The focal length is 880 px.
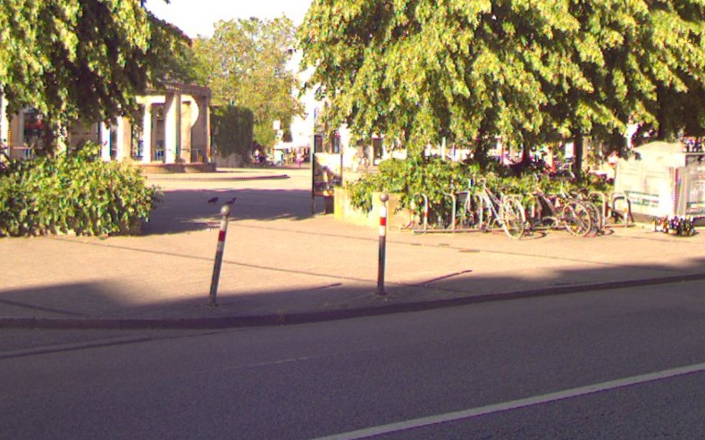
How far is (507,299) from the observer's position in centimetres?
958

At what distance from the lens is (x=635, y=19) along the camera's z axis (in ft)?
59.2

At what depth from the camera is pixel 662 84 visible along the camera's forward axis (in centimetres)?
2183

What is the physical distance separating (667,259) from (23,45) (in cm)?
982

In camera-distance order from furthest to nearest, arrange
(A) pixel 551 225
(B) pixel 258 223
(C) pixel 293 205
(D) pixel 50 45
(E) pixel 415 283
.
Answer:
(C) pixel 293 205, (A) pixel 551 225, (B) pixel 258 223, (D) pixel 50 45, (E) pixel 415 283

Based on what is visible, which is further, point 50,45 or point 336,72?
point 336,72

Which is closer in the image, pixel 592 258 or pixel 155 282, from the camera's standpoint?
pixel 155 282

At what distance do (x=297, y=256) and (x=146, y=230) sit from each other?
3364 millimetres

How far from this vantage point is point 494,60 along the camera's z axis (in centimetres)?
1544

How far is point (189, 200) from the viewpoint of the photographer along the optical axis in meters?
19.7

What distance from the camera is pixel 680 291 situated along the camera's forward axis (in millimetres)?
10330

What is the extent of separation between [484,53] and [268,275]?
6666 mm

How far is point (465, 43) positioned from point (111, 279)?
8.87 metres

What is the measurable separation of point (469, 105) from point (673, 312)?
8030 mm

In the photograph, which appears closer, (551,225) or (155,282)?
(155,282)

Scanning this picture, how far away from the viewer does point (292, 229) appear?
14.8 metres

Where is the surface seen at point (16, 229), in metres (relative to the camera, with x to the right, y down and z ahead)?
(-5.28, 0.16, 13.43)

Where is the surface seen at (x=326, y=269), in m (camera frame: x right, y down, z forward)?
(-0.34, 0.59, 11.03)

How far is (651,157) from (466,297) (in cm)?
944

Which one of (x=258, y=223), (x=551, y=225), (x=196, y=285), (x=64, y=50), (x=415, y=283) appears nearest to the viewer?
(x=196, y=285)

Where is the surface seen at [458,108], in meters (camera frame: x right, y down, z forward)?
(1.91, -1.98, 16.26)

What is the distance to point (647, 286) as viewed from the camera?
1074 centimetres

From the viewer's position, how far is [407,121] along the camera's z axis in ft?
56.2
